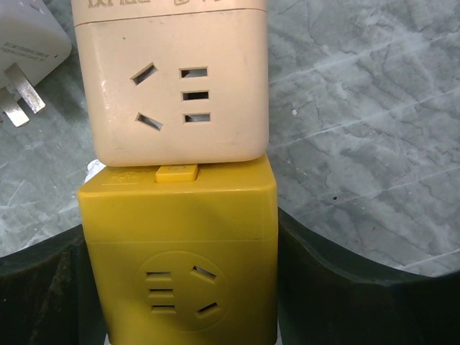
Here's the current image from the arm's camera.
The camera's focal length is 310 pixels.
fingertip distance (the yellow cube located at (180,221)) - 6 cm
